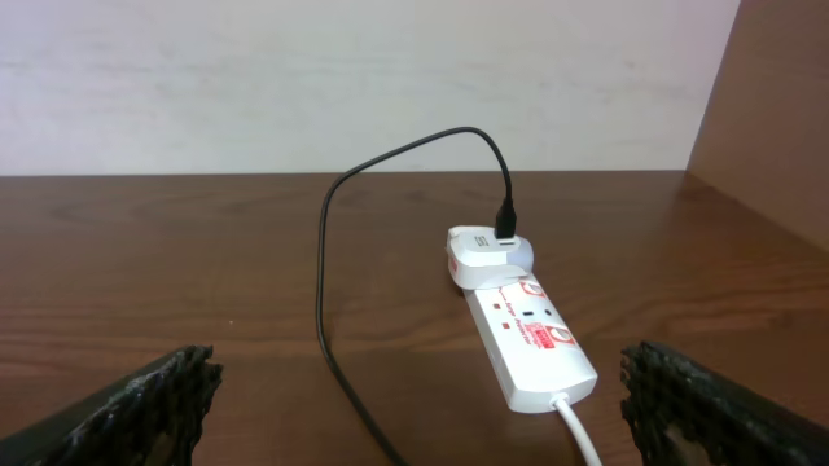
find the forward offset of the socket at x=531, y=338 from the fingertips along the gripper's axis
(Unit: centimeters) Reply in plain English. Measured along the approach axis, the fingertips are short of the socket at x=531, y=338 by 17.0 cm.
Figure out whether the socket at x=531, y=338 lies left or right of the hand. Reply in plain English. The socket at x=531, y=338 lies to the gripper's right.
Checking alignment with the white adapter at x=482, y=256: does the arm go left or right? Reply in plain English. For alignment with the white adapter at x=482, y=256, the direction of travel is right.
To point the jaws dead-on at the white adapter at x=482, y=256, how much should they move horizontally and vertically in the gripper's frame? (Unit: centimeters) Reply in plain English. Aligning the claw with the white adapter at x=482, y=256 in the tool frame takes 5.7 cm right and 9.1 cm down.
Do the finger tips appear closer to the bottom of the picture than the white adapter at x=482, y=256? Yes.
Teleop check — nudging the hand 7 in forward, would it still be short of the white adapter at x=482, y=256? Yes.
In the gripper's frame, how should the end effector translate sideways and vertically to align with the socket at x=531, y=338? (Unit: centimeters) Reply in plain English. To line the gripper up with the socket at x=531, y=338 in its own frame, it should move 8.5 cm right and 12.3 cm down.
